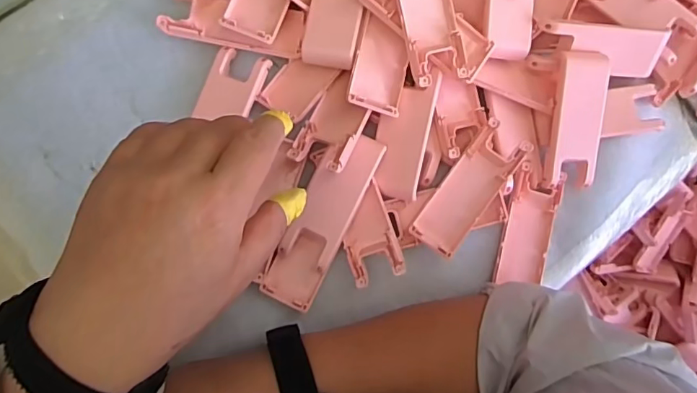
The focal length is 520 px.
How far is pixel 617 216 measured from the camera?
41.6 centimetres

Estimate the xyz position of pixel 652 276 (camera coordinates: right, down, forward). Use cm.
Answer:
(35.9, 9.4, 60.9)

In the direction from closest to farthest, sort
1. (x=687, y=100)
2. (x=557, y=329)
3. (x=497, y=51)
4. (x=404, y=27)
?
(x=557, y=329), (x=404, y=27), (x=497, y=51), (x=687, y=100)

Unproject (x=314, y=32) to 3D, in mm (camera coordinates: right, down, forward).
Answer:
(-25, -118, 372)

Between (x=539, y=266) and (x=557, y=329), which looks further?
(x=539, y=266)

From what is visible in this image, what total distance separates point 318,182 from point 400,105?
83 mm

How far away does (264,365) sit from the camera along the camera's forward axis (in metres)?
0.317

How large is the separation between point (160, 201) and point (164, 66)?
0.199m

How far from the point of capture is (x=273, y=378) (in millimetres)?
309

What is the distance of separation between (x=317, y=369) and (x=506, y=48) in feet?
0.875

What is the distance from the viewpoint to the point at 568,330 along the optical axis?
31.0 centimetres

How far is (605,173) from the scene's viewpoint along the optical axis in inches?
16.11

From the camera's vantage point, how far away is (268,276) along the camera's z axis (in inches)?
14.71

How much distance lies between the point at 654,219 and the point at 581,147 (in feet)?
0.830

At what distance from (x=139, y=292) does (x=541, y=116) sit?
32.3 centimetres

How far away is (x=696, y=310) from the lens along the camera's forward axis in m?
0.607

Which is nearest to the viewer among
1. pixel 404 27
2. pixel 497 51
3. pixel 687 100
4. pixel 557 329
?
pixel 557 329

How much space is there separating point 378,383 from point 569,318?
124 mm

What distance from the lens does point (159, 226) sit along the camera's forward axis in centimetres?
20.9

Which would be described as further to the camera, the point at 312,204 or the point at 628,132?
the point at 628,132

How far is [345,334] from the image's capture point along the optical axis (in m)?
0.339

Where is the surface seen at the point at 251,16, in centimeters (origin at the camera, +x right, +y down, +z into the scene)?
(-6.8, -12.6, 36.4)

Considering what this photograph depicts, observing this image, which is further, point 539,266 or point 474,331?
point 539,266
